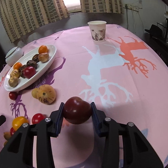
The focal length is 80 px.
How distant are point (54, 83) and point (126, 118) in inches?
7.15

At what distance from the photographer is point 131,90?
0.465ft

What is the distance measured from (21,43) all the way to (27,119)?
127.1 cm

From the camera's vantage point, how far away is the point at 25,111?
0.501 feet

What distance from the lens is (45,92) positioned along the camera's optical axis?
14.2 centimetres

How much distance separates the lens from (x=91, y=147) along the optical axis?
0.324 feet

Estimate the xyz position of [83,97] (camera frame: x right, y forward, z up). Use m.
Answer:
(-0.001, 0.158, -0.026)

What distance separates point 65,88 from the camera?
0.582 ft

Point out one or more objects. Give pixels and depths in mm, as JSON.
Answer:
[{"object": "dark red plum", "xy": [77, 110], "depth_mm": 94}]

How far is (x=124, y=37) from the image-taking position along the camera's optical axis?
0.916 ft

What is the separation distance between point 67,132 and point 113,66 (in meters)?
0.18

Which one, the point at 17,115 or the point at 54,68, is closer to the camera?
the point at 17,115

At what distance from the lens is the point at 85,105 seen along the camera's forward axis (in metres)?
0.10

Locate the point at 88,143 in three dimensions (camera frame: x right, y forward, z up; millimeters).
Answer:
(10, 105, -97)

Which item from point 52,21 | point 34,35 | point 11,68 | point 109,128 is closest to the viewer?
point 109,128

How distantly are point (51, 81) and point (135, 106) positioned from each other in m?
0.20

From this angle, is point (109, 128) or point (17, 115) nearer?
point (109, 128)

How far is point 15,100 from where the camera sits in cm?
17.8
